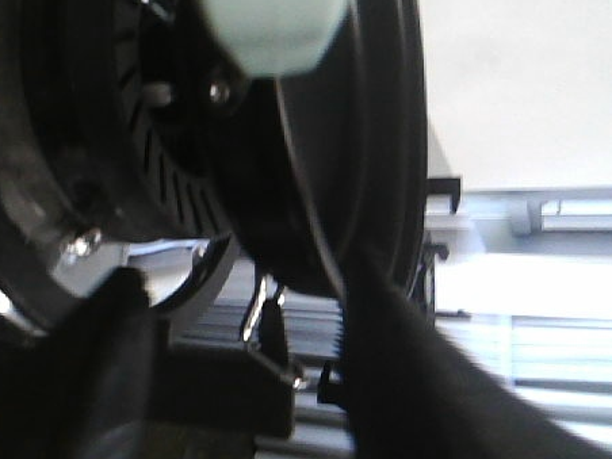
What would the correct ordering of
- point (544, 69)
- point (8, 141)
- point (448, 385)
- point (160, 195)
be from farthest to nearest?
1. point (544, 69)
2. point (160, 195)
3. point (8, 141)
4. point (448, 385)

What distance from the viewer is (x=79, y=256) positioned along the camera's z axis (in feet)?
0.602

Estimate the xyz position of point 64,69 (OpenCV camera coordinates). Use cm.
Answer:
(-6.2, -4.1, 16.4)

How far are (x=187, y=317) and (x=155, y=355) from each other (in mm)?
112

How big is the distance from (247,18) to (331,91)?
15.5 cm

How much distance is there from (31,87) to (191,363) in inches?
3.38

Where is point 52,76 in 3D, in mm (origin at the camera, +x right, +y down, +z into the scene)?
(-65, -39, 164)

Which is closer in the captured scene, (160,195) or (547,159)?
(160,195)

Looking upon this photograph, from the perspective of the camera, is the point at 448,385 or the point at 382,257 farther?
the point at 382,257

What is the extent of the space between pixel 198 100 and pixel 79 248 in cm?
6.9

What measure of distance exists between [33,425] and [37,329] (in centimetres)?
10.4

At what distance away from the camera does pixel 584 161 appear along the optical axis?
1.069m

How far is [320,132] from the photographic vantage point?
24.2 centimetres

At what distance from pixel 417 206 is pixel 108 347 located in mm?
179

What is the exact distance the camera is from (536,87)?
815mm

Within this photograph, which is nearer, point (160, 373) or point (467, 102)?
point (160, 373)

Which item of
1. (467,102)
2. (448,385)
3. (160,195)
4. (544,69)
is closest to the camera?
(448,385)

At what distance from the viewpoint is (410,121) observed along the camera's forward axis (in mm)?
268

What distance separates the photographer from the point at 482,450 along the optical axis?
7.7 cm

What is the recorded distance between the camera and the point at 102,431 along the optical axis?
0.084m

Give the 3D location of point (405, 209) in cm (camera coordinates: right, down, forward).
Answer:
(3.7, -0.8, 25.2)

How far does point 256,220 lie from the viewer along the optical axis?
0.150m

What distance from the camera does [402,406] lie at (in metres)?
0.094
